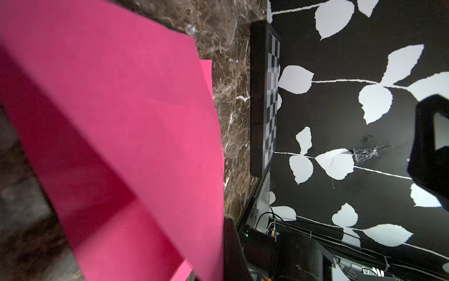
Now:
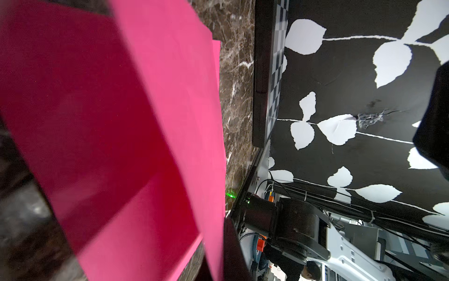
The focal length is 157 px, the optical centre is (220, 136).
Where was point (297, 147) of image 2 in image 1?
[298, 182]
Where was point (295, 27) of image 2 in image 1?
[286, 71]
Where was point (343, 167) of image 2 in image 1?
[346, 204]
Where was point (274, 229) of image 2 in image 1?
[275, 267]
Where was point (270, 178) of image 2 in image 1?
[271, 212]
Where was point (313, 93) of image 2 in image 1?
[308, 128]
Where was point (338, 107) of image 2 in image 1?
[334, 141]
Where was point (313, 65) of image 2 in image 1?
[305, 103]
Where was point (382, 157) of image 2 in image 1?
[384, 194]
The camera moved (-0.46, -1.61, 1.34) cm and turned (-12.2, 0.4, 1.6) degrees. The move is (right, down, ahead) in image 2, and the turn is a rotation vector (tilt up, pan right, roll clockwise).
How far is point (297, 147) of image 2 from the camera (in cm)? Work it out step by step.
Same point in image 1: (298, 182)
Lens distortion: small
Corrected for the turn = (298, 182) rotated by (12.2, -0.4, -1.6) degrees = (295, 145)
Disparity in x = 295 - 297 = -2 px, too small to triangulate
Depth ≈ 57.1 cm
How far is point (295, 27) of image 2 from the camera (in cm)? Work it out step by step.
Same point in image 1: (286, 71)
Lens distortion: small, but non-square pixels can throw off triangulation
Depth ≈ 40.5 cm
